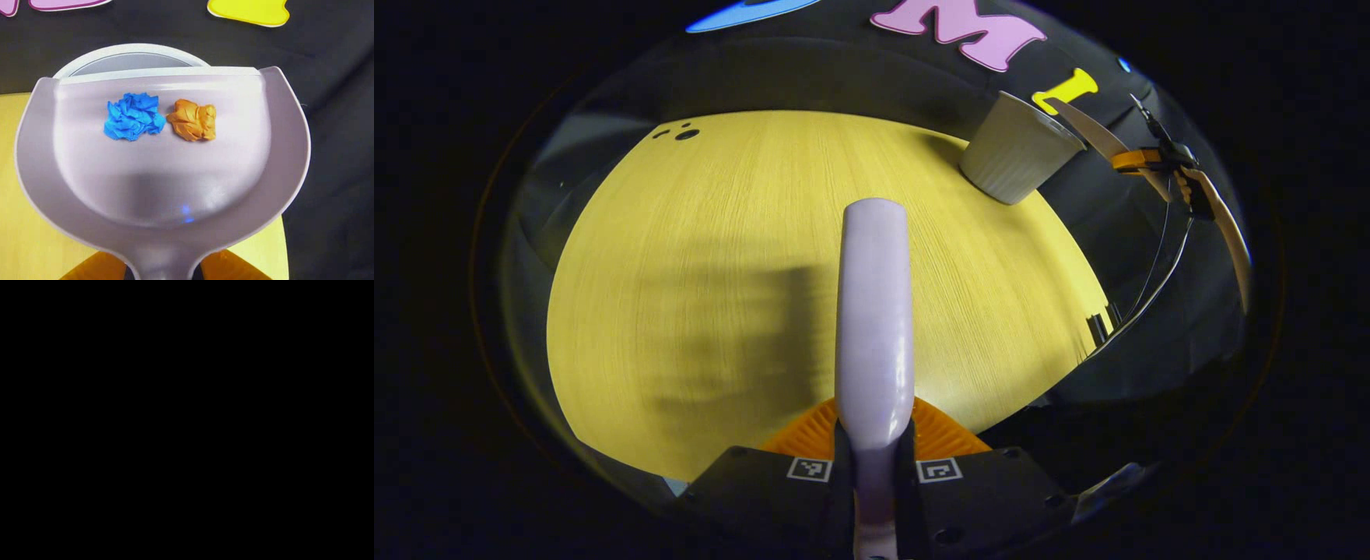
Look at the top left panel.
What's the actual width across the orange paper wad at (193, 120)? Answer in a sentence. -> The physical width of the orange paper wad at (193, 120) comes out to 35mm.
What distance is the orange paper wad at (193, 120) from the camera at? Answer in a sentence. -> The z-distance from the camera to the orange paper wad at (193, 120) is 156mm.
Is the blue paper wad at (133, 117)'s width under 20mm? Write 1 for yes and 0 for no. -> 0
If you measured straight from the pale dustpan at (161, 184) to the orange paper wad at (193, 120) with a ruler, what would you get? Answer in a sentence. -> The 3D distance between the pale dustpan at (161, 184) and the orange paper wad at (193, 120) comes to 57mm.
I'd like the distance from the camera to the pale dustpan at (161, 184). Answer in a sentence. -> The camera's distance to the pale dustpan at (161, 184) comes out to 156mm.
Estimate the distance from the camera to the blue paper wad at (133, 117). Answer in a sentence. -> Measured from the camera, the blue paper wad at (133, 117) is 162mm away.
